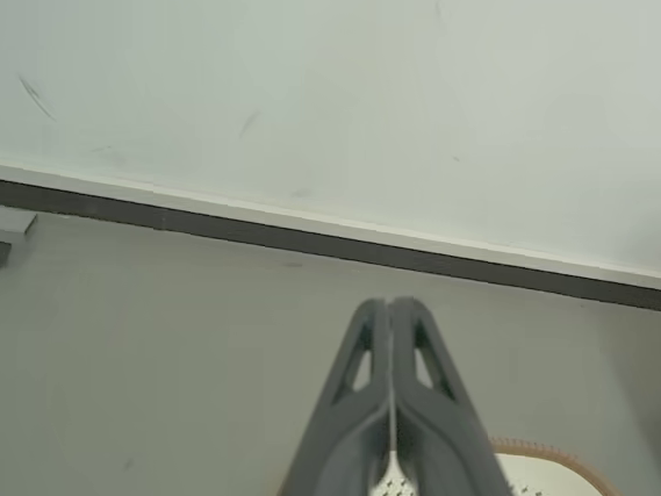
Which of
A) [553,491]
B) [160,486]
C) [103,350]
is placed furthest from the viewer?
[103,350]

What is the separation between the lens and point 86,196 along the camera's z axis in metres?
0.815

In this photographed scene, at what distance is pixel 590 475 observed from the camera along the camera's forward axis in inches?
17.99

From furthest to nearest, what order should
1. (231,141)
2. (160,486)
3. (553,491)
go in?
(231,141)
(160,486)
(553,491)

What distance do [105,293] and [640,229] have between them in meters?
0.757

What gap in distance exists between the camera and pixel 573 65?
0.680m

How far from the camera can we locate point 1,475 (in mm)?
533

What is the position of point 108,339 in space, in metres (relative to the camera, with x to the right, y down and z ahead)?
(-0.258, 0.108, 0.679)

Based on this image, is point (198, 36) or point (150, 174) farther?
point (150, 174)

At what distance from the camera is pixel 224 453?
58.6 cm

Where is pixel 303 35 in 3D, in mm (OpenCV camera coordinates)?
(-30, -250, 681)

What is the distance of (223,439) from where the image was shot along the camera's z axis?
1.968 ft

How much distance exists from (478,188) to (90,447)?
0.571m

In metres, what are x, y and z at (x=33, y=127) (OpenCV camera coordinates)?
(-0.383, -0.156, 0.767)

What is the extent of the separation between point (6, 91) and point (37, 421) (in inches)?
16.41

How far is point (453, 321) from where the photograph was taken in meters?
0.800

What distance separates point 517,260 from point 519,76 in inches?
11.06

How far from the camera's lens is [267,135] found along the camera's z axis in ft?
2.489

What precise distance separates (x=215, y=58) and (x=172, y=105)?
0.086m

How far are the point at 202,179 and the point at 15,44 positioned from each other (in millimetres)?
266

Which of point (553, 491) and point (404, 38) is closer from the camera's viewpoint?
point (553, 491)

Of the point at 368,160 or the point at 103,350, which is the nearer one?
the point at 103,350

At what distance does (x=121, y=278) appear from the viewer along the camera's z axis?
76.1 cm
